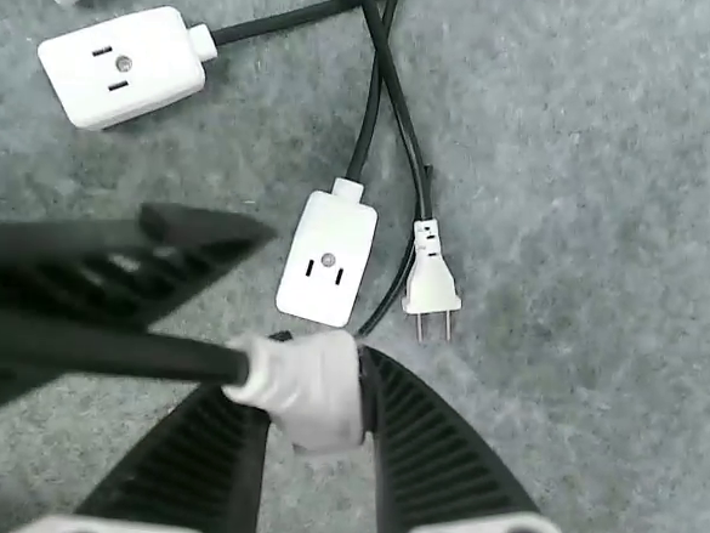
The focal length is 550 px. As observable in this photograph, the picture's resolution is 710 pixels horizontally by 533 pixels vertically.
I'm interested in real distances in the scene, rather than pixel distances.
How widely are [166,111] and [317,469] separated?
16.4cm

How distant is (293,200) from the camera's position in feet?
0.741

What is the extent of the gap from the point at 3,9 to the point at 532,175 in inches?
8.56

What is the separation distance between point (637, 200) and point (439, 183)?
9.3 cm

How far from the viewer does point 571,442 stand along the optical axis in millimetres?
257

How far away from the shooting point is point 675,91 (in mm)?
244

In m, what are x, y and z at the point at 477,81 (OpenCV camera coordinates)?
(0.051, -0.077, 0.230)

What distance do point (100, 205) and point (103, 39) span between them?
0.062 m

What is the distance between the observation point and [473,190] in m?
0.235

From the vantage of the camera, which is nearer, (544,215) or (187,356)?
(187,356)

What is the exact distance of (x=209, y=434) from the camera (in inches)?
3.73

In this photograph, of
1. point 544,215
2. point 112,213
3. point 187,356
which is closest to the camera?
point 187,356

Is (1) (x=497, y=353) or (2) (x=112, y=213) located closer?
(2) (x=112, y=213)

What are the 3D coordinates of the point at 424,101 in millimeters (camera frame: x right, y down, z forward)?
(29, -68, 228)

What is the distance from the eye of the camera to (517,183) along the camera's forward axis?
23.8 centimetres

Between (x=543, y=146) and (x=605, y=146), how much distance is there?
2.9cm

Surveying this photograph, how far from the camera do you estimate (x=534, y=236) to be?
0.242 metres

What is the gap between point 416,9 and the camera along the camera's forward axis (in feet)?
0.730

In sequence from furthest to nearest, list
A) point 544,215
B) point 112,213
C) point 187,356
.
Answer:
point 544,215 > point 112,213 > point 187,356

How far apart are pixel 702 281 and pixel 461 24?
0.163 m

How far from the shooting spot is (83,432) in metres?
0.228

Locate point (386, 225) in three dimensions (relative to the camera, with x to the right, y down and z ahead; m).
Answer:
(0.013, -0.018, 0.232)

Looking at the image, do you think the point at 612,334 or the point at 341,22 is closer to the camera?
the point at 341,22
